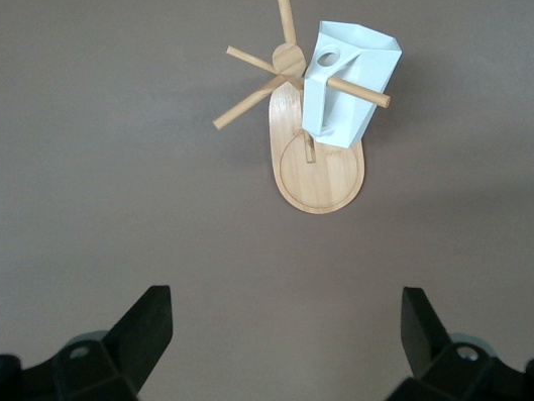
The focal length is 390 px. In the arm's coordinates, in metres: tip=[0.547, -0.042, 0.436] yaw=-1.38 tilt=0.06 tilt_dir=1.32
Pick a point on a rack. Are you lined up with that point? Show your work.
Rack: pixel (318, 180)
Spot straight below the gripper: (321, 186)
Error right in the picture ~ -0.005 m
Error up in the picture ~ 0.010 m
Picture right, in the arm's axes = (cos(yaw), sin(yaw)) = (cos(-1.38), sin(-1.38)) = (0.190, -0.982)
Picture up, in the arm's axes = (-sin(yaw), cos(yaw)) = (0.982, 0.190)
Move = error right * picture right + error up * picture up = -0.005 * (0.190, -0.982) + 0.010 * (0.982, 0.190) = (0.009, 0.007) m
New position = tip + move = (0.547, -0.042) + (0.009, 0.007) = (0.556, -0.035) m
Distance to move = sqrt(0.009**2 + 0.007**2) = 0.011 m
Lined up (within 0.02 m)? 0.011 < 0.02, so yes
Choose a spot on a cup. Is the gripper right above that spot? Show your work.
Cup: pixel (340, 120)
Spot straight below the gripper: (321, 186)
Error right in the picture ~ 0.026 m
Error up in the picture ~ 0.090 m
Picture right, in the arm's axes = (cos(yaw), sin(yaw)) = (cos(-1.38), sin(-1.38)) = (0.190, -0.982)
Picture up, in the arm's axes = (-sin(yaw), cos(yaw)) = (0.982, 0.190)
Move = error right * picture right + error up * picture up = 0.026 * (0.190, -0.982) + 0.090 * (0.982, 0.190) = (0.093, -0.008) m
New position = tip + move = (0.547, -0.042) + (0.093, -0.008) = (0.640, -0.050) m
Distance to move = sqrt(0.093**2 + (-0.008)**2) = 0.093 m
Lined up (within 0.02 m)? 0.093 >= 0.02, so no
